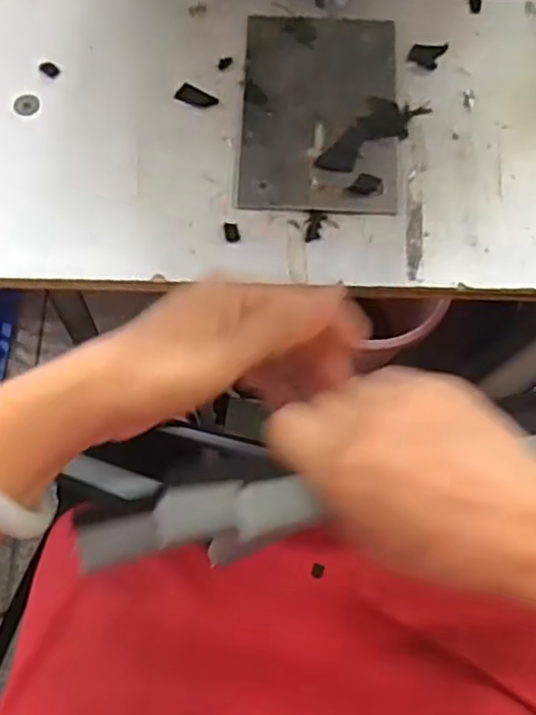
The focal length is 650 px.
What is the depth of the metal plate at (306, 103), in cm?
39.7
